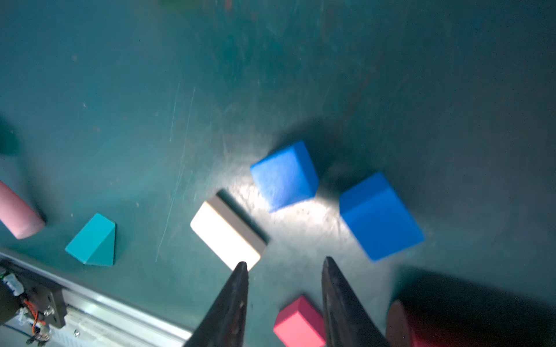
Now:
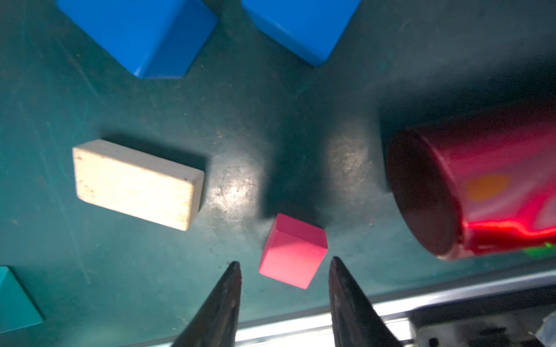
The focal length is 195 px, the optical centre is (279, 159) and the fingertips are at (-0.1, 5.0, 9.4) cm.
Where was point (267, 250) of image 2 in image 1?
[285, 318]
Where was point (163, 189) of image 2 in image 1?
[237, 244]
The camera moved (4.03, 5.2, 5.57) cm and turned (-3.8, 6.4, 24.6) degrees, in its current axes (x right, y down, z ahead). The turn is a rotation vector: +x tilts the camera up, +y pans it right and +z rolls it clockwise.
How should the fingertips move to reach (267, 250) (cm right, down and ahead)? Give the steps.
Same point in image 1: (285, 318)
Lens distortion: small, but non-square pixels can throw off triangulation
Estimated depth ≈ 10.7 cm
Right of the camera ≈ -0.6 cm
Down from the camera ≈ 4.7 cm
From the fingertips = (right, down, depth) - fingertips = (-0.6, 4.7, 10.7) - (-0.1, 5.0, 9.4) = (-0.5, -0.3, 1.3) cm
Would the fingertips close on that exact spot? maybe
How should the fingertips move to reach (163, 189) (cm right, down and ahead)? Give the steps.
Same point in image 1: (237, 244)
Lens distortion: small
Without the rotation = (237, 244) rotated by (3.8, -6.4, -24.6) degrees = (253, 245)
Parallax in x = 253 - 163 = 90 px
Pixels from centre = 253 - 279 = -26 px
Depth = (focal length · move right - pixels from centre · move ahead) / parallax = (195 · 4.03 - (-26) · 5.57) / 90 = (785.85 - (-144.82)) / 90 = 930.67 / 90 = 10.3 cm
Right of the camera = (x - centre x) · depth / focal length = (163 - 279) · 10.3 / 195 = -6.1 cm
Down from the camera = (y - centre y) · depth / focal length = (189 - 159) · 10.3 / 195 = 1.6 cm
From the fingertips = (right, down, depth) - fingertips = (-6.1, 1.6, 10.3) - (-0.1, 5.0, 9.4) = (-6.0, -3.4, 0.9) cm
Would the fingertips close on that exact spot? no
